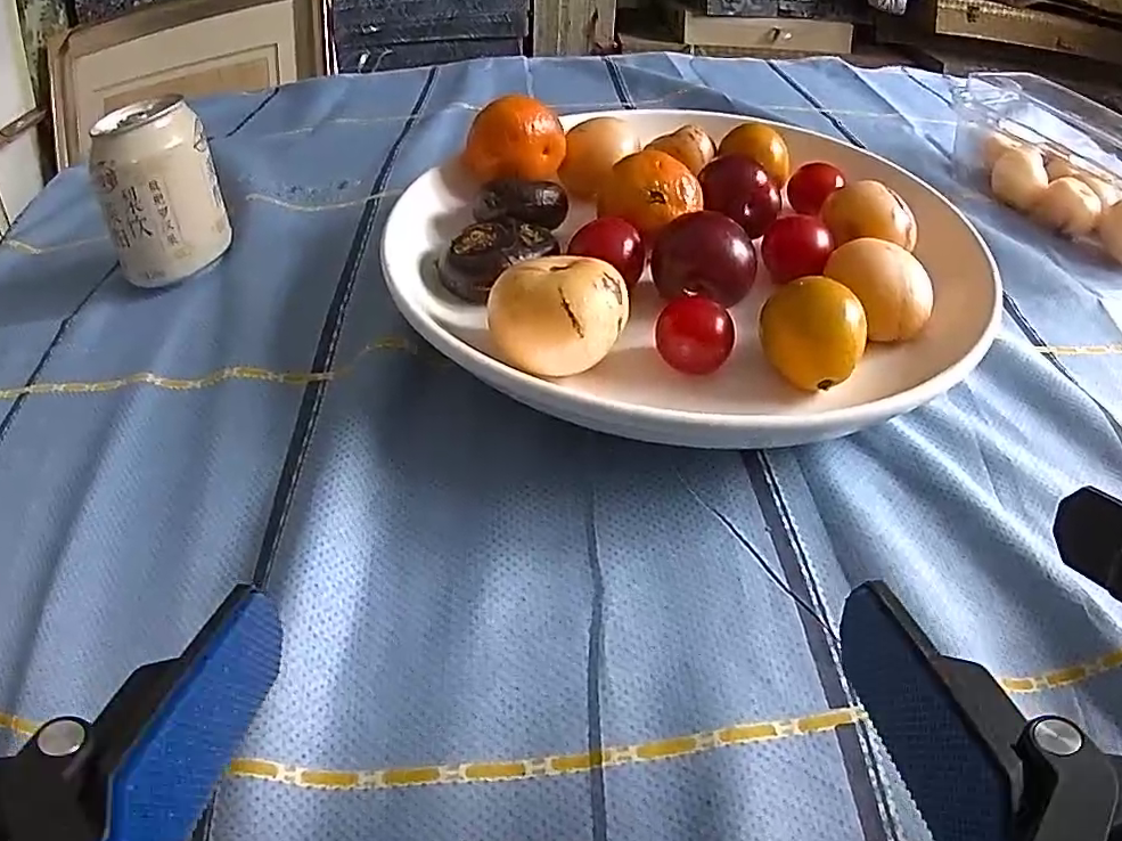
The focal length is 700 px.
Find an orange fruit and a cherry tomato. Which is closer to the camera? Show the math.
Orange fruit: at (517, 138), depth ≈ 30.4 cm
Cherry tomato: at (695, 333), depth ≈ 22.7 cm
Depths: 22.7 < 30.4
Closer to the camera: cherry tomato
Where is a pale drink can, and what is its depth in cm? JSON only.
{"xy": [150, 158], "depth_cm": 27.6}
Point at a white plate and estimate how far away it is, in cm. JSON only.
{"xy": [727, 394], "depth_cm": 23.2}
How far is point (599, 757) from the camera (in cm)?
15.0
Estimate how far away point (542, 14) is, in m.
1.216
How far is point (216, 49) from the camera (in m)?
1.097
